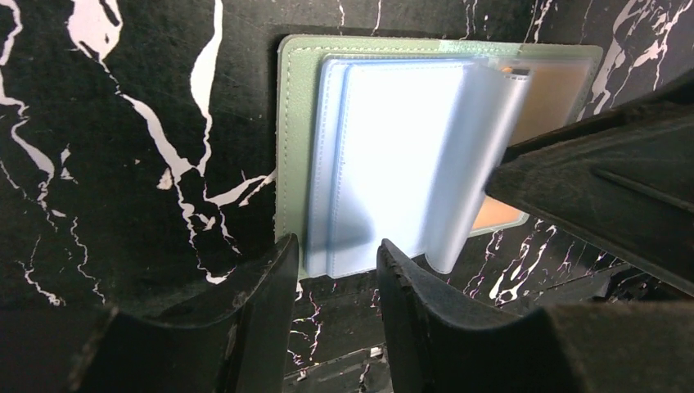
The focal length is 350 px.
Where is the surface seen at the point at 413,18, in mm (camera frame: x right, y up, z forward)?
(25, 63, 121)

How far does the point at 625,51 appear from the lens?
17.8 centimetres

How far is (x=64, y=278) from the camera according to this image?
0.119 metres

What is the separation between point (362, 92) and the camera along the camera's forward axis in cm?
12.4

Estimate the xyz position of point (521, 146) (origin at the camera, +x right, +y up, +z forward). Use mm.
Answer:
(83, 25, 161)

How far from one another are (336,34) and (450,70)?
4.8 centimetres

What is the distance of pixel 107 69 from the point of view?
0.093 metres

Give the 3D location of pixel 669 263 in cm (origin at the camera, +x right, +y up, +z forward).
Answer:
(10.8, -2.1, 11.5)

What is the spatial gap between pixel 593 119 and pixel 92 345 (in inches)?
7.06

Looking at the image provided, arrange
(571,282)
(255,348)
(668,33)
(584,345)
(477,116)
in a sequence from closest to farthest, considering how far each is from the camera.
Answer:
(584,345), (255,348), (477,116), (668,33), (571,282)

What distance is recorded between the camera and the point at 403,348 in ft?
0.283

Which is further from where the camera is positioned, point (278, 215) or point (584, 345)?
point (278, 215)

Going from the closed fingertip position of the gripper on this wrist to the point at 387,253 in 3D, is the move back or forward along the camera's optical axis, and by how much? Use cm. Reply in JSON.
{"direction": "back", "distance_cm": 2.9}

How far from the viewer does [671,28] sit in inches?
7.22

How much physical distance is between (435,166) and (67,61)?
13.1 cm

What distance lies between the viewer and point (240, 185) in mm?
128

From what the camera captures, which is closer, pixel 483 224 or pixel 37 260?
pixel 37 260

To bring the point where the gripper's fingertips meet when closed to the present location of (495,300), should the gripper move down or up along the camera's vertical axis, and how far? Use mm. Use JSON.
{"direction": "down", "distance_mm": 60}

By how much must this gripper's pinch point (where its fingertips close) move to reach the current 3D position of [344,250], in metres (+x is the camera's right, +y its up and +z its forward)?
(0.004, -0.005, 0.010)

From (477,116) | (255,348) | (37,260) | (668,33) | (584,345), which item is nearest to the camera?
(584,345)

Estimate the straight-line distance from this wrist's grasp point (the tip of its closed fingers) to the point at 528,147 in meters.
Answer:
0.097

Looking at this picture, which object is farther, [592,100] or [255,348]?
[592,100]

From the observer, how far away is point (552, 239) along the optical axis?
258mm

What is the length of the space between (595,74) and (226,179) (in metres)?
0.187

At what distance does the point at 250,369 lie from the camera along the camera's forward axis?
73 millimetres

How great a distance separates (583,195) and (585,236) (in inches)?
0.58

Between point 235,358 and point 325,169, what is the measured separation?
0.083 m
